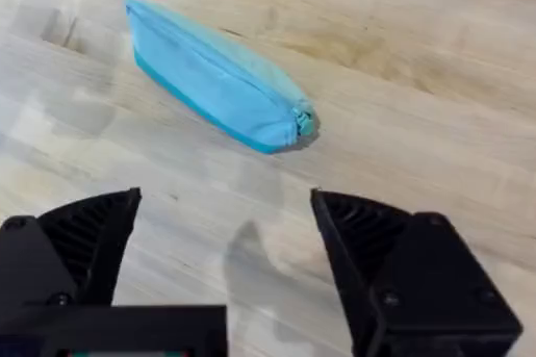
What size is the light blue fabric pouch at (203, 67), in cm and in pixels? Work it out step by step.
Actual size ≈ 23.5 cm
Endpoints: (128, 17), (305, 135)
Size in pixels = √((305 - 128)² + (135 - 17)²) = 213 px
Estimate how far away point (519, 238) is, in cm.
36.4
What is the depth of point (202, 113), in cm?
42.8
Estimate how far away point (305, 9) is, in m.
0.451
